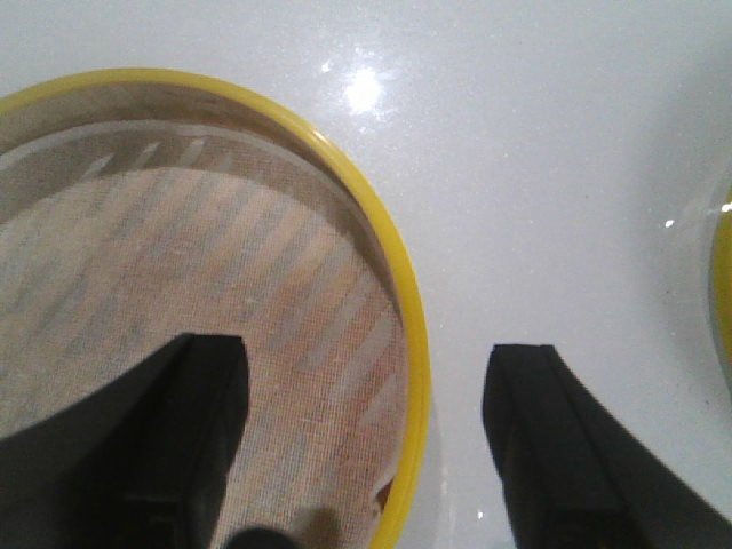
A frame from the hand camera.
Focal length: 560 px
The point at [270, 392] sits 228 mm from the camera.
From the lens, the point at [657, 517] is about 68 mm away.
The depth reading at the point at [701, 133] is 258 mm.
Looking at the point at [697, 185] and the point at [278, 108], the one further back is the point at [697, 185].
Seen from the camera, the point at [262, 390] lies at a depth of 229 mm.
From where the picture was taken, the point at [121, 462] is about 76 mm away.
